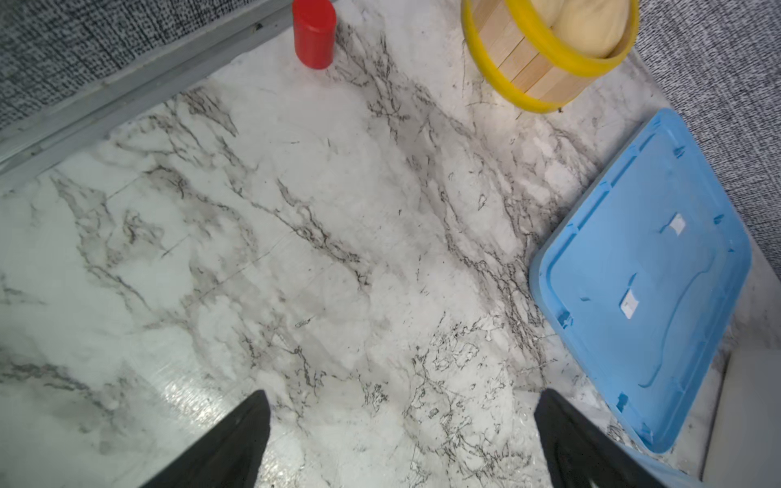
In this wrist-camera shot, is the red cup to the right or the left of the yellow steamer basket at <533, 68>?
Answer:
left
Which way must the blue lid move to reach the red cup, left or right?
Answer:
left
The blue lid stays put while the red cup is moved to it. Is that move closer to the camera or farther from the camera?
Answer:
farther
